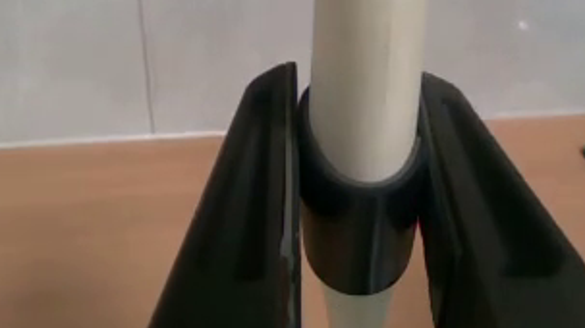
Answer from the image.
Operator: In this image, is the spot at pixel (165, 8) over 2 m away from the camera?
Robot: no
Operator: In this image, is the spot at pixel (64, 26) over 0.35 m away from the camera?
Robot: yes
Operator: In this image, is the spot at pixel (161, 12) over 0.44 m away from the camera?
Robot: yes
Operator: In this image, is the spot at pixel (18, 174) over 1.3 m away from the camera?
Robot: no
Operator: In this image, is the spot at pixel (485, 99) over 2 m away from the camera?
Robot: no
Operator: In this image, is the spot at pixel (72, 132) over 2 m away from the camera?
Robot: no
